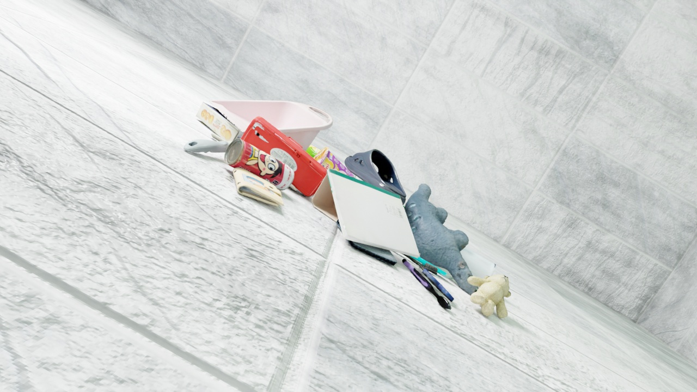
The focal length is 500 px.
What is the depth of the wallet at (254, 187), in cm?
86.4
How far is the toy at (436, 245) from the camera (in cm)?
116.5
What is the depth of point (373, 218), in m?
0.95
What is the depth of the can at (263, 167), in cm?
94.9
